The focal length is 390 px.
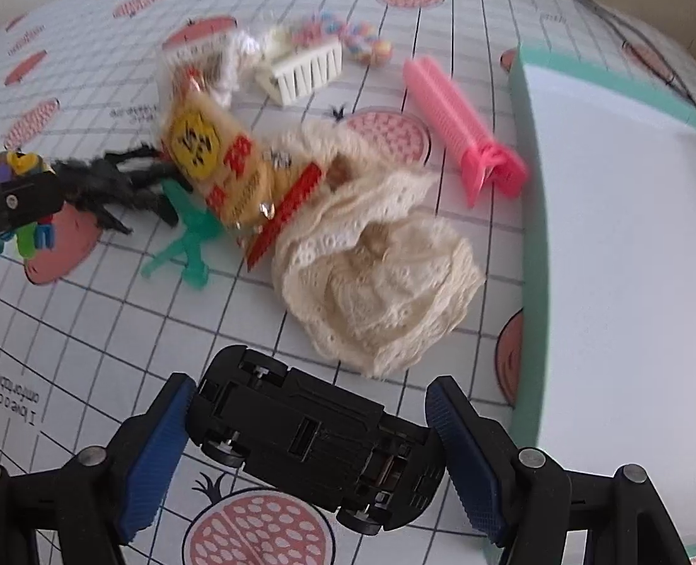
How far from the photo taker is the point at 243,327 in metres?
0.17

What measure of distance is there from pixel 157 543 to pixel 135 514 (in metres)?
0.11

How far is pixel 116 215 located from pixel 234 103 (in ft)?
0.35

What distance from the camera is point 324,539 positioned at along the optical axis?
0.448ft

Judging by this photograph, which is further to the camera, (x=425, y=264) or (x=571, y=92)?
(x=571, y=92)

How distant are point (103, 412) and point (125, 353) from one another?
34mm

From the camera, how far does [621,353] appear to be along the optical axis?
159 millimetres

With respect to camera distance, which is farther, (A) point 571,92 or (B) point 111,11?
(B) point 111,11

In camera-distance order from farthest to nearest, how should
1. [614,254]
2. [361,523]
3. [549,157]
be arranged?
[549,157] > [614,254] > [361,523]

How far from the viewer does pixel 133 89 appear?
254mm

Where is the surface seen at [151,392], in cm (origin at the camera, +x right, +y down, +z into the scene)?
(-9.2, 5.3, 16.2)

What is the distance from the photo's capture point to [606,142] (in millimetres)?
211

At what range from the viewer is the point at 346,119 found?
0.22 meters

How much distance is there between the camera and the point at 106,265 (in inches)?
7.47

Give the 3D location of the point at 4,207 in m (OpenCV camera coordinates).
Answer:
(-0.120, -0.026, 0.095)

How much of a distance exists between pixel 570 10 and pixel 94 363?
1.718 feet

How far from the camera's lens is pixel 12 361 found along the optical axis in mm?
167

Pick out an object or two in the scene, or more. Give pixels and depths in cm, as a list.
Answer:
- black toy car (314, 429): 10.0 cm
- yellow noodle packet (225, 159): 15.2 cm
- white clip (307, 74): 21.4 cm
- block toy (21, 162): 11.2 cm
- pink hair roller (459, 133): 18.8 cm
- black spider toy (111, 190): 18.7 cm
